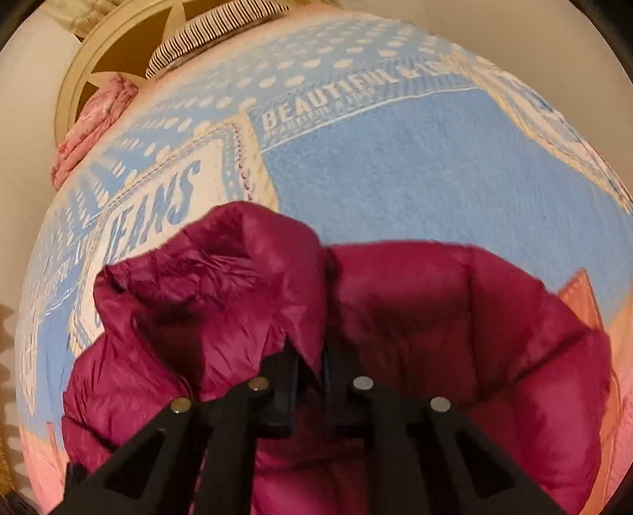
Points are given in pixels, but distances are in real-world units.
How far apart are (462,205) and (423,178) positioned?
0.111 feet

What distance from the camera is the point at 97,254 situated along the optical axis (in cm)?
24.3

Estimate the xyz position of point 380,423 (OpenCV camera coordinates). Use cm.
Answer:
(1.8, 4.5, 5.5)

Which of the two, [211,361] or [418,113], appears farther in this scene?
[418,113]

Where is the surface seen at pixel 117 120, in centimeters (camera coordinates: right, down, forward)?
(-75.8, -54.6, 62.2)

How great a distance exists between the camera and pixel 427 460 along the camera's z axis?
0.158ft

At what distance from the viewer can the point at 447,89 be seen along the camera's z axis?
0.20 meters

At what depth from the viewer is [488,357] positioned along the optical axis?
90 millimetres

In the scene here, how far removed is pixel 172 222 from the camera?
0.692ft

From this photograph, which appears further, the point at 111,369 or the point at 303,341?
the point at 111,369

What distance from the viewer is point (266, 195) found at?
7.48 inches

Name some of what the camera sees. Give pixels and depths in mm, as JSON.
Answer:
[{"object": "jacket", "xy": [437, 311], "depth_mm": 104}]

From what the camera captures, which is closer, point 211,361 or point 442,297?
point 442,297

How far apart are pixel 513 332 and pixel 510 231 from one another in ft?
0.26

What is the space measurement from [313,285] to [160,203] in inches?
8.96

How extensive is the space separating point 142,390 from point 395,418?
16.7 centimetres

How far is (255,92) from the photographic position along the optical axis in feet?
0.94

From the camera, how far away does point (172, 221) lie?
21.2cm
